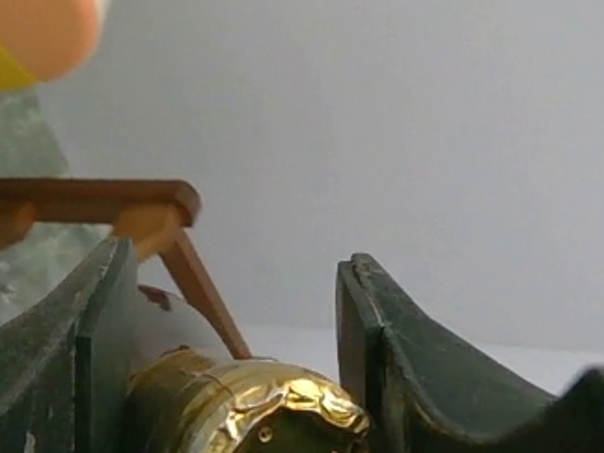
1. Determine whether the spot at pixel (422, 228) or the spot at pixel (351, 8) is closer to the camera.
The spot at pixel (351, 8)
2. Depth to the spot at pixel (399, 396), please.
0.080 meters
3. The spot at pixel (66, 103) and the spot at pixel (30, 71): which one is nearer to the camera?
The spot at pixel (30, 71)
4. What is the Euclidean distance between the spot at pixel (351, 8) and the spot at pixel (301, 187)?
0.196 meters
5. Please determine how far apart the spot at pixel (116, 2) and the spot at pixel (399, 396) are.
0.655 meters
